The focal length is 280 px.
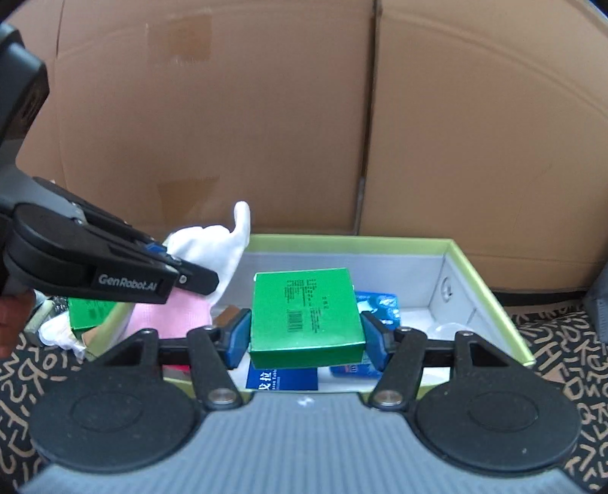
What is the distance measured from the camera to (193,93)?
199mm

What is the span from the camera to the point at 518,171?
21.3cm

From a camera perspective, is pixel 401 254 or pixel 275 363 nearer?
pixel 275 363

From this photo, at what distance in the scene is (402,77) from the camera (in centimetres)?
18.7

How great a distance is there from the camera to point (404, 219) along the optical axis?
246 millimetres

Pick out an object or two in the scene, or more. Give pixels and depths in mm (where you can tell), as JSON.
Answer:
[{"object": "patterned rug", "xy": [562, 341]}, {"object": "green carton", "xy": [306, 313], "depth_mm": 126}, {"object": "pink cloth", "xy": [171, 315]}, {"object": "box", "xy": [480, 290], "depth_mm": 185}]

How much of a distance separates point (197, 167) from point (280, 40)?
130 millimetres

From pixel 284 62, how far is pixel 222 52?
52mm

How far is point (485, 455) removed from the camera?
0.106ft

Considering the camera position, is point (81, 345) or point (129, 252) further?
point (81, 345)

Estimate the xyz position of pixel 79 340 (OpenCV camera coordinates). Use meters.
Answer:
(-0.218, 0.090, 0.197)

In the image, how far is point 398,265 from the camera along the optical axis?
0.813ft

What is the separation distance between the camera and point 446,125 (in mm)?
203

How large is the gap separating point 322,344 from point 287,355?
0.02 metres

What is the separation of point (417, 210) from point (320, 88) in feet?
0.45

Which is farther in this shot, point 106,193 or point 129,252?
point 106,193

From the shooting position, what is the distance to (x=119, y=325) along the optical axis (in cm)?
15.8

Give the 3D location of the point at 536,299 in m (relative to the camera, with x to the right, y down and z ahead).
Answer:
(0.316, 0.072, 0.284)
